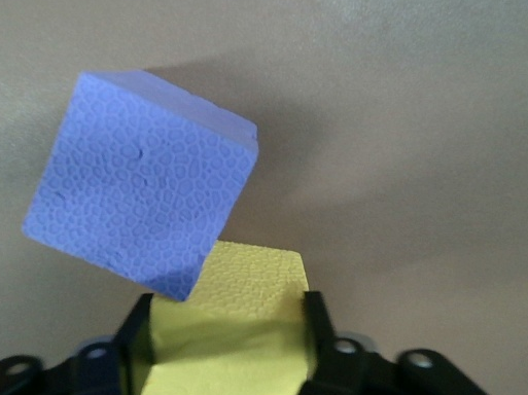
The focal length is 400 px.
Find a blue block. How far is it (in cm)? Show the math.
Pixel: (150, 164)
Edges: (55, 141), (229, 214)
Size in pixels = √((229 - 55)² + (214 - 141)²) = 189 px
Real size ≈ 5.8 cm
Distance = focal length × real size / size in pixels = 400 × 5.8 / 189 = 12.3 cm
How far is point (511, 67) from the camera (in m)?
0.18
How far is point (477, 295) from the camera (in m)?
0.20
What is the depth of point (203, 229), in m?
0.13
